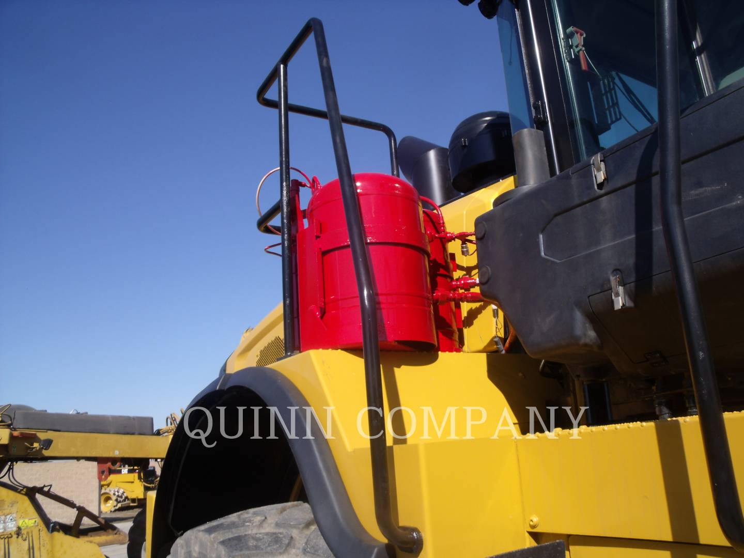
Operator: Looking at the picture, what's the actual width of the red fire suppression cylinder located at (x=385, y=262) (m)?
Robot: 0.46 meters.
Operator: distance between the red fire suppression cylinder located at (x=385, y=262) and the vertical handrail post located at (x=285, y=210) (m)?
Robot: 0.49 meters.
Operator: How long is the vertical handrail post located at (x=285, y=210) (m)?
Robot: 1.09 meters.
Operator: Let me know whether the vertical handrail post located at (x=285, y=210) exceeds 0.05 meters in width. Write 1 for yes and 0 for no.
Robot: 0
